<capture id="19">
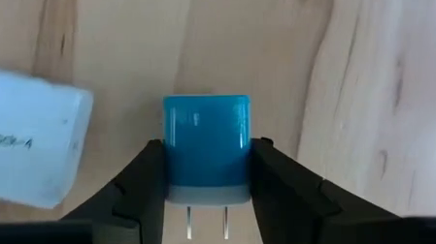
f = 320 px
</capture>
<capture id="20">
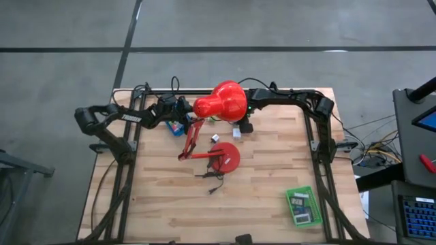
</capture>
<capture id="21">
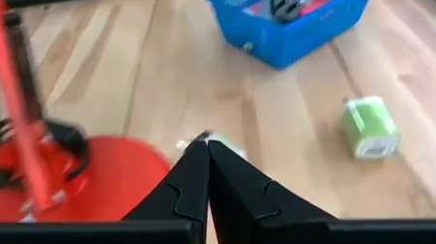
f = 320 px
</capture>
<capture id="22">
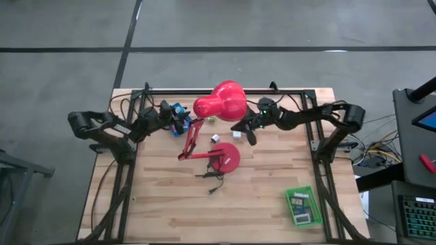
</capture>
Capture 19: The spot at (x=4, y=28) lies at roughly one hundred nine millimetres from the camera.
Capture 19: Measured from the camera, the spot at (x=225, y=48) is one hundred twenty-eight millimetres away.
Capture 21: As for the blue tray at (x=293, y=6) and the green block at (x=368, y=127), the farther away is the blue tray.
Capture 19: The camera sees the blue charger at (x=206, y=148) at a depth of ninety-nine millimetres.
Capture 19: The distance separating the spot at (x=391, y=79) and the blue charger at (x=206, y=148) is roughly ninety-five millimetres.
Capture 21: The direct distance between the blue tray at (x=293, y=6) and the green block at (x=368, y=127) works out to one hundred fifty millimetres.
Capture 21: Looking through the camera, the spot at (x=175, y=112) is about three hundred one millimetres away.
